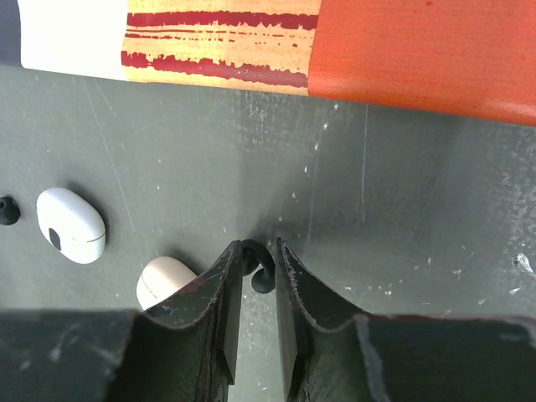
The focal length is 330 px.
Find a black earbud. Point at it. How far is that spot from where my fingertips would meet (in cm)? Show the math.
Where the fingertips would meet: pixel (259, 248), depth: about 14.9 cm
Black earbud: pixel (10, 213), depth: about 28.0 cm
Forward = object depth - fingertip depth = 28.0 - 14.9 = 13.1 cm
Right of the fingertips: about -21.8 cm
Down from the fingertips: about -1.2 cm
Total distance = sqrt(forward^2 + right^2 + down^2) = sqrt(13.1^2 + (-21.8)^2 + (-1.2)^2) = 25.5 cm
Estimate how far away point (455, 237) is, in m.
0.116
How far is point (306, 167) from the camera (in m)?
0.134
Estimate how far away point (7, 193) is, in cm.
28.4
